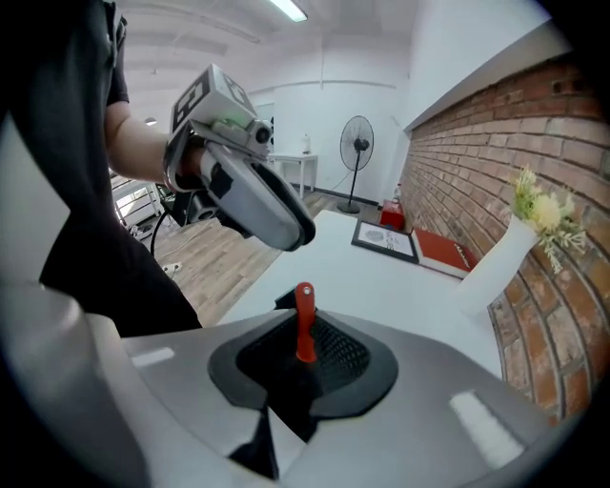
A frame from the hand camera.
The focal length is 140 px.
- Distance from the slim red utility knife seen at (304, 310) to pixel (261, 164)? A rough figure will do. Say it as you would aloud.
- Fifteen centimetres.
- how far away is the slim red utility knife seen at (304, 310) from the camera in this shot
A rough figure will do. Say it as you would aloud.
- Ten centimetres.
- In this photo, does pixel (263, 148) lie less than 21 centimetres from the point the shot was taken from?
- Yes.
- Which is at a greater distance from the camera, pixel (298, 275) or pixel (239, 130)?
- Pixel (298, 275).
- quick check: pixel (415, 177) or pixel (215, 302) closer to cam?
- Pixel (215, 302).
